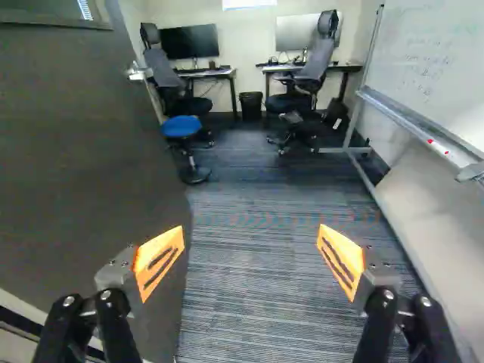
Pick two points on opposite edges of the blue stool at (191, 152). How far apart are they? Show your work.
Real span ≈ 59.2 cm
Edges: (176, 116), (203, 180)
Apparent span = √((203 - 176)² + (180 - 116)²) = 69 px
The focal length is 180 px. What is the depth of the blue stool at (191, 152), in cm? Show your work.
Depth = focal length × real span / apparent span = 180 × 59.2 / 69 = 154.4 cm
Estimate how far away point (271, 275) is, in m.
1.032
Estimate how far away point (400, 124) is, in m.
1.009
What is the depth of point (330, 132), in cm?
248.1
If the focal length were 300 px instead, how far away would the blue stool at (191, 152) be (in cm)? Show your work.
Depth = focal length × real span / apparent span = 300 × 59.2 / 69 = 257.4 cm
